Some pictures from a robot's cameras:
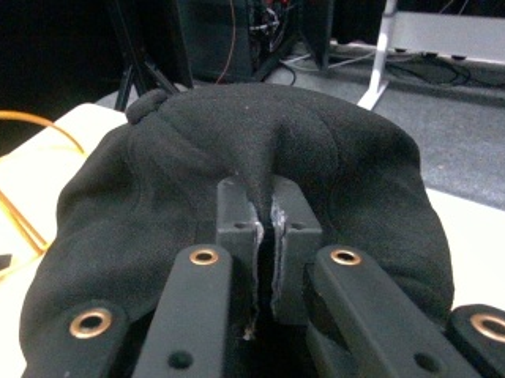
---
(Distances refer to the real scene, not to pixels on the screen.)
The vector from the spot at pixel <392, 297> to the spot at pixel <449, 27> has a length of 1.67 metres.
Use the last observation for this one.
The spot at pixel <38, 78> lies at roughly 1.21 metres from the camera.
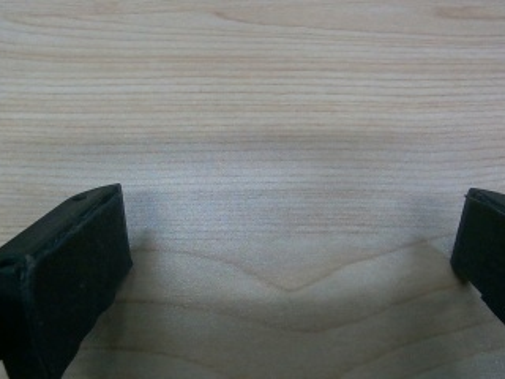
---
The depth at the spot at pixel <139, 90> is 0.14 metres.
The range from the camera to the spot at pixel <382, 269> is 0.11 metres.
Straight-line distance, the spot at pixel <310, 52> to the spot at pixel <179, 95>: 0.06 metres.
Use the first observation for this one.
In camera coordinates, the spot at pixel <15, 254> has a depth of 0.46 metres.
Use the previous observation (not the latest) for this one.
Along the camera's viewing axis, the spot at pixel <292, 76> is 1.95 metres out.
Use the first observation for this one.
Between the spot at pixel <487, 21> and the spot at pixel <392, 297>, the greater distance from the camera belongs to the spot at pixel <487, 21>.
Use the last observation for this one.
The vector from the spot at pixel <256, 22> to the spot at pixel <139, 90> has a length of 0.06 metres.
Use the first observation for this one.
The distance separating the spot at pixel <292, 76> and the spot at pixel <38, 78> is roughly 1.28 metres.
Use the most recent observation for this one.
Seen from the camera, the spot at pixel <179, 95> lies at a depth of 0.14 metres.
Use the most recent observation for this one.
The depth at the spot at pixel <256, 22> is 0.16 metres.
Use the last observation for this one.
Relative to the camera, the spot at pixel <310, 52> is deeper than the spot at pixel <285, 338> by 0.05 metres.
